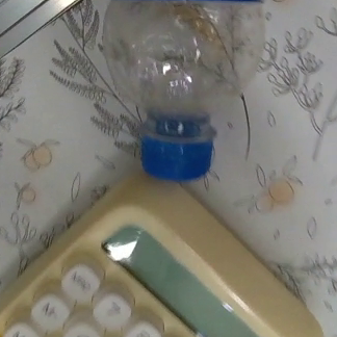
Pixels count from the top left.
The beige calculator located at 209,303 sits 3.8 in from the gripper's fingertips.
